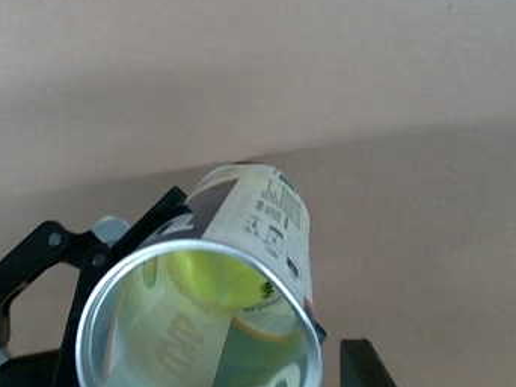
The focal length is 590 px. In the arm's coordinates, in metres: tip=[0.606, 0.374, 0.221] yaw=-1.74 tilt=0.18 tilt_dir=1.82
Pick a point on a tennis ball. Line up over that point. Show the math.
Tennis ball: at (225, 280)
Where the gripper would land: (243, 169)
Error right in the picture ≈ 0.005 m, after correcting for the viewing angle (in raw pixels, the point is left of the landing spot)
Error up in the picture ≈ -0.018 m
Picture right, in the arm's axes = (cos(yaw), sin(yaw)) = (cos(-1.74), sin(-1.74)) = (-0.168, -0.986)
Picture up, in the arm's axes = (-sin(yaw), cos(yaw)) = (0.986, -0.168)
Move = error right * picture right + error up * picture up = 0.005 * (-0.168, -0.986) + (-0.018) * (0.986, -0.168) = (-0.019, -0.002) m
Goal = tip + move = (0.606, 0.374) + (-0.019, -0.002) = (0.587, 0.372) m
Length of the move = sqrt((-0.019)^2 + (-0.002)^2) = 0.019 m
Lined up before the move (within 0.02 m)? 0.019 < 0.02, so yes
